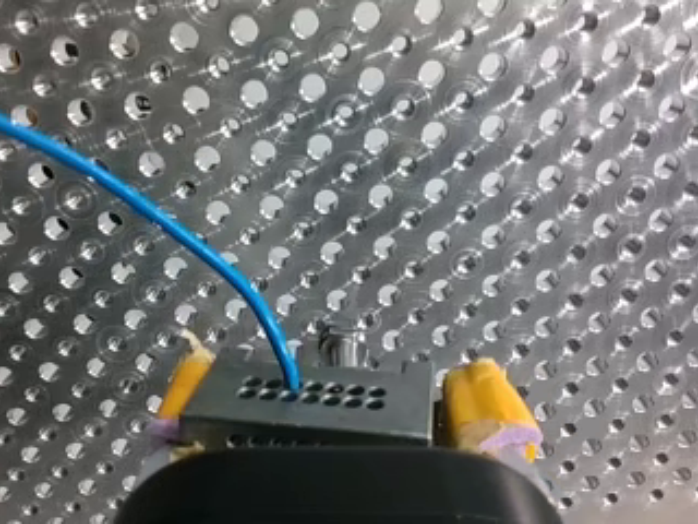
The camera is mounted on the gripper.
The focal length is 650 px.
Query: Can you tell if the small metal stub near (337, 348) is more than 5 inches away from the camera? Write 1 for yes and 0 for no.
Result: 1
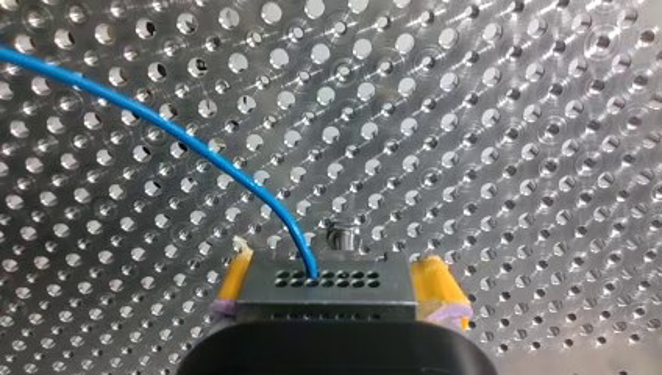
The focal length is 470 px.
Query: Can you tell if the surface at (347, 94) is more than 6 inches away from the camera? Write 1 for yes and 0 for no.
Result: 1
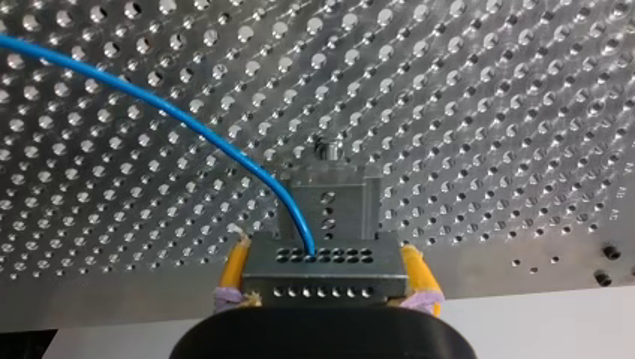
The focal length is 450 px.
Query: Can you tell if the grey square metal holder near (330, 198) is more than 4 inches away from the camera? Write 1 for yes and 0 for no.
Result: 1
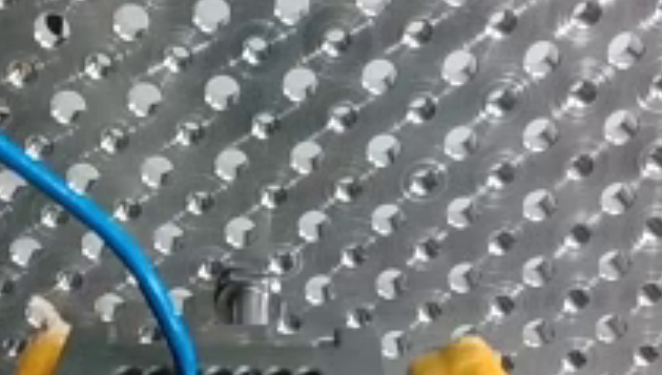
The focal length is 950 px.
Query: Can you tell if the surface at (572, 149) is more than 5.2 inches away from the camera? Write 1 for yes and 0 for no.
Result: 1
